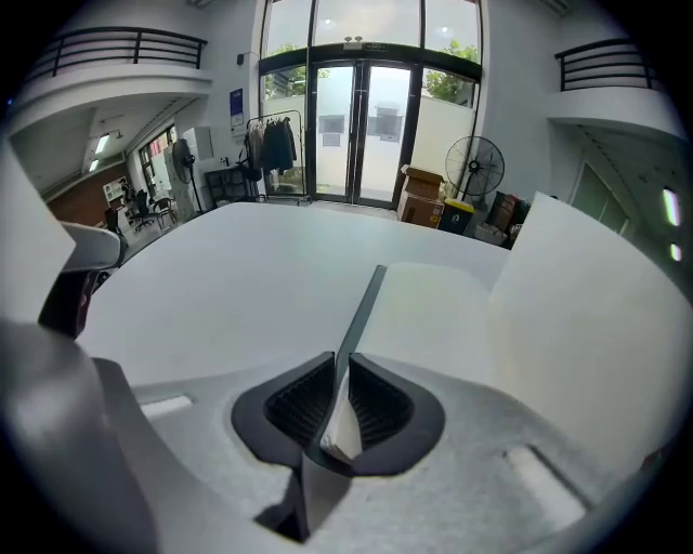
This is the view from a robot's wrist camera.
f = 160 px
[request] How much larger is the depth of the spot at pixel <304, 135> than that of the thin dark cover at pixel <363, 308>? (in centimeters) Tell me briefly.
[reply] About 205.2 centimetres.
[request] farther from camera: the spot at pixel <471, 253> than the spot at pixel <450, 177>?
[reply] no
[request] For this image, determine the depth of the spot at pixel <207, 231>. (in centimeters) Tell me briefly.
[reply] Looks like 30.1 centimetres.
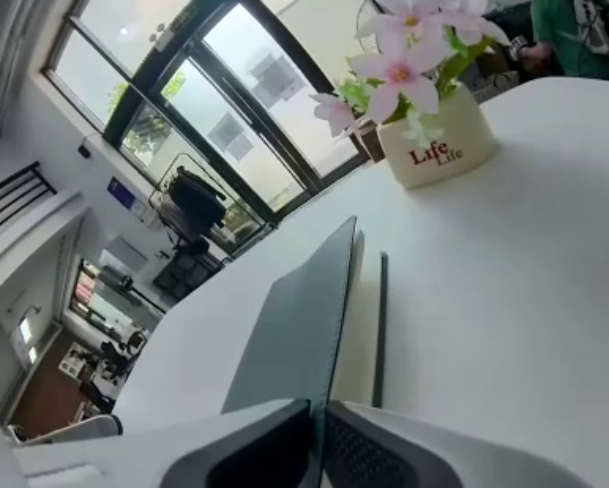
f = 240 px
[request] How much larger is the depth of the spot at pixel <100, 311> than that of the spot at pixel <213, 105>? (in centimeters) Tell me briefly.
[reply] About 243.8 centimetres.
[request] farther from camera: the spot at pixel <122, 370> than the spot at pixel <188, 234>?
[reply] yes
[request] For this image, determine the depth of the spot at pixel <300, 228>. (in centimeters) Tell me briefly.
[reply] Looks like 41.9 centimetres.
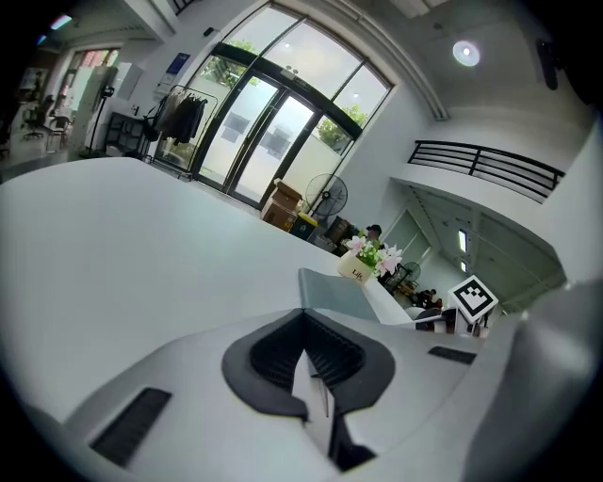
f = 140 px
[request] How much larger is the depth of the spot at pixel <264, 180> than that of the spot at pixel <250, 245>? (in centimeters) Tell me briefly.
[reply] About 239.9 centimetres.
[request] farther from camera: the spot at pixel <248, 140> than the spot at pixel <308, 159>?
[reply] no
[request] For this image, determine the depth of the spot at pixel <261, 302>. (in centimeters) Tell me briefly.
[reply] Looks like 19.8 centimetres.
